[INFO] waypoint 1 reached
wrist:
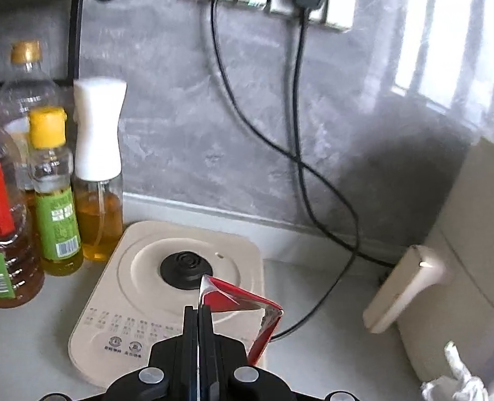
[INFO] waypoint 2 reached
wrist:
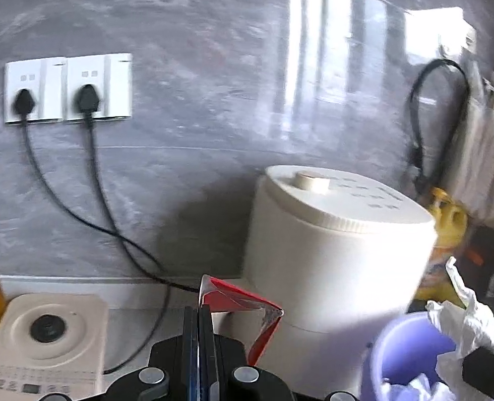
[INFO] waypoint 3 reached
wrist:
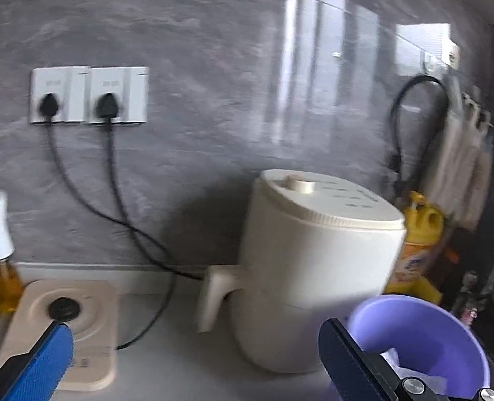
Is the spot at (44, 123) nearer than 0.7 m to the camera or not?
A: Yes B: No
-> A
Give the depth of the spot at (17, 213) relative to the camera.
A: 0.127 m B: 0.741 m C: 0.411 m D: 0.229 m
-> C
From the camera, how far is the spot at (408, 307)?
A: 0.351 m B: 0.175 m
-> A
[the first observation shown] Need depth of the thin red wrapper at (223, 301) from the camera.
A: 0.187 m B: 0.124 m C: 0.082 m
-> B
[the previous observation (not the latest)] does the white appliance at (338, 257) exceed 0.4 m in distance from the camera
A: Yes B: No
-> B
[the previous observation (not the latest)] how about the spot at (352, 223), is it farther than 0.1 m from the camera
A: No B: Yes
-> B
